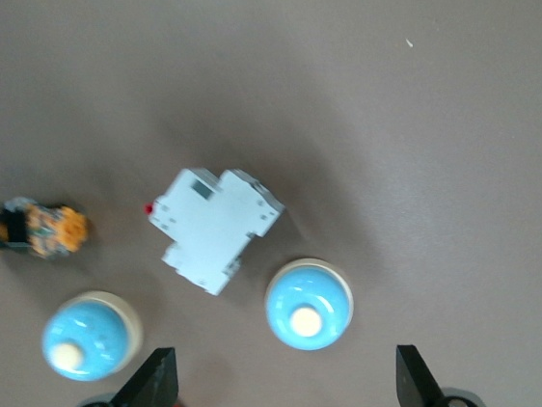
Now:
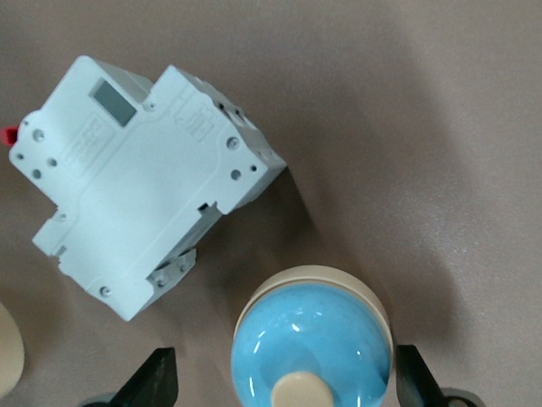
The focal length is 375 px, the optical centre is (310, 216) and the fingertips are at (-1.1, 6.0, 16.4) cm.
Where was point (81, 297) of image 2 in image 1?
[181, 289]
